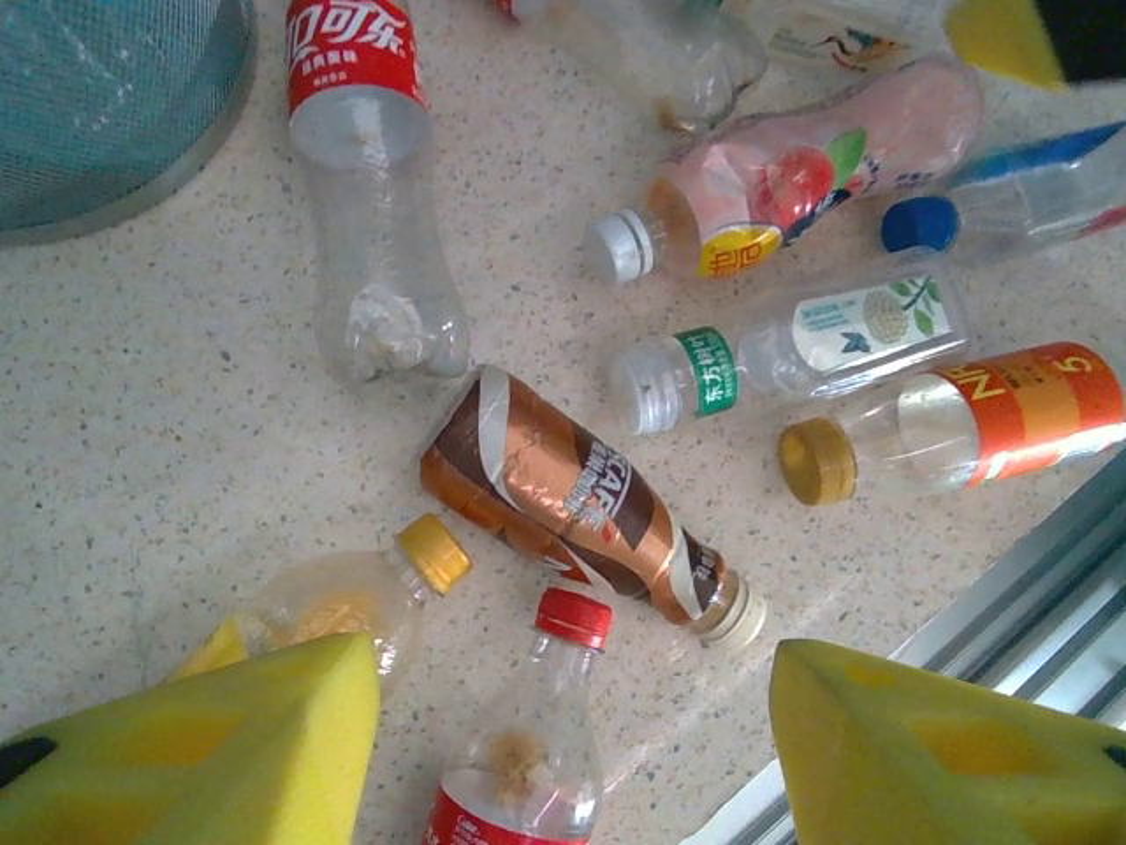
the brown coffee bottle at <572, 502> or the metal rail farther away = metal rail
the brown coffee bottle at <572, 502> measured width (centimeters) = 5
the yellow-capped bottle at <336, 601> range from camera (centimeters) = 27
